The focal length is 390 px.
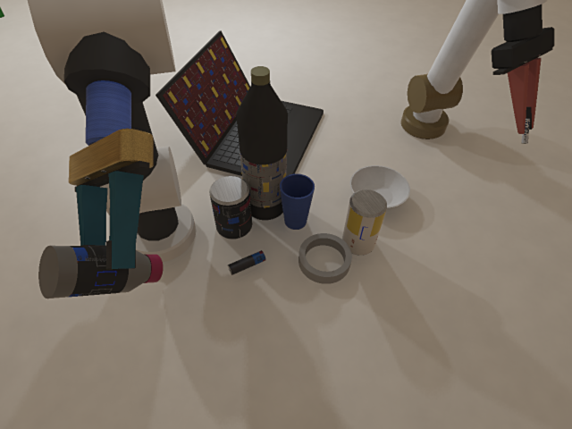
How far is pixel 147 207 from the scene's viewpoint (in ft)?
2.162

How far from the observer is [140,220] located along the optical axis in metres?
0.694

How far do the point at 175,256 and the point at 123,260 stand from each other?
396mm

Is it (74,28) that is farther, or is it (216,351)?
(216,351)

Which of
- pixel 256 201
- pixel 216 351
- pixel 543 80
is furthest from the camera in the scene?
pixel 543 80

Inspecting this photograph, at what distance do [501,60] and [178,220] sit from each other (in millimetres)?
631

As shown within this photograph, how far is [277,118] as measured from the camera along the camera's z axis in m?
0.648

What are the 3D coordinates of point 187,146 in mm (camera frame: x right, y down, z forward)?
(-244, -169, 973)

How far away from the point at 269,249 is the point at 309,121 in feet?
1.339

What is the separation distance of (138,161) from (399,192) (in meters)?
0.636

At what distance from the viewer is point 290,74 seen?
1.195 meters

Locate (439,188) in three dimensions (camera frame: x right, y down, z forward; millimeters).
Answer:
(346, -59, 889)

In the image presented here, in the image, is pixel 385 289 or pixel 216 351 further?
pixel 385 289

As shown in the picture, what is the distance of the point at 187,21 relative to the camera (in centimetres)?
141.8

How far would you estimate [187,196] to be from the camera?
0.864 metres

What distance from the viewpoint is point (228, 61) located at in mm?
1008

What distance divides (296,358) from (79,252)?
1.321 feet

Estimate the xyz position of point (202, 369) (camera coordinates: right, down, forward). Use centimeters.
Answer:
(-13.2, 24.5, 62.2)

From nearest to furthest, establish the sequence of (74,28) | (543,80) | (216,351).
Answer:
(74,28) < (216,351) < (543,80)

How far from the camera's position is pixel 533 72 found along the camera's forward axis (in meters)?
0.665

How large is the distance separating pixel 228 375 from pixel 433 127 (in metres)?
0.745

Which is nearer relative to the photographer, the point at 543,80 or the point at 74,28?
the point at 74,28

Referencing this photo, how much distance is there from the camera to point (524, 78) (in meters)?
0.651
